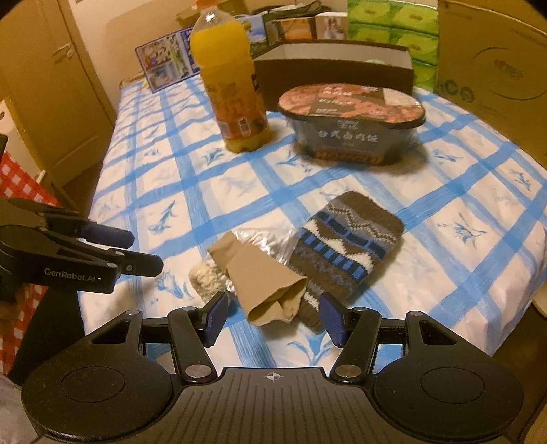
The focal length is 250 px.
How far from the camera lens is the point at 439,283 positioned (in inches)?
8.62

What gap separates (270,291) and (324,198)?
6.98 inches

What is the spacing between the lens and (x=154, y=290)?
0.892 ft

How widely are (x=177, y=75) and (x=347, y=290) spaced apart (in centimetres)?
105.0

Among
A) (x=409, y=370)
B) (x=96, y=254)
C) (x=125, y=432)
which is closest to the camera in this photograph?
(x=125, y=432)

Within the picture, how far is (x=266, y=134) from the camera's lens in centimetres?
42.1

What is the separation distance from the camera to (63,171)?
1528mm

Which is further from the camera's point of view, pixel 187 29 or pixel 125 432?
pixel 187 29

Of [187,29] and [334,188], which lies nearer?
[334,188]

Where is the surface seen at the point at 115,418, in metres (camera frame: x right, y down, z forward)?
(-0.032, 0.037, 0.035)

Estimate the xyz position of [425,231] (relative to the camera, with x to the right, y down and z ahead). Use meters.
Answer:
(0.178, -0.006, 0.260)

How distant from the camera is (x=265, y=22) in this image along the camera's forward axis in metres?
0.71

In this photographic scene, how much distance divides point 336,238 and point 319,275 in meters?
0.04

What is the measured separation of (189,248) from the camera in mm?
304

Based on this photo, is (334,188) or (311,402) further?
(334,188)

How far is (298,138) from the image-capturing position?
35.9cm

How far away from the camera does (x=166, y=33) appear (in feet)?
3.81

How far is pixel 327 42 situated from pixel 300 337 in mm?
671

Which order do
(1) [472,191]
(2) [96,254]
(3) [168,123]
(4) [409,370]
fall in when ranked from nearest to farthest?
(4) [409,370], (2) [96,254], (1) [472,191], (3) [168,123]

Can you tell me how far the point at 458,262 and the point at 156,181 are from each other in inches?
18.33

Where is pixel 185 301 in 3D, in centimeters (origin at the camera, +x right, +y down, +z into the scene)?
(-9.4, 7.0, 25.9)

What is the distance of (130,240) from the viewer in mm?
236

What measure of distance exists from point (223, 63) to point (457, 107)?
508 mm
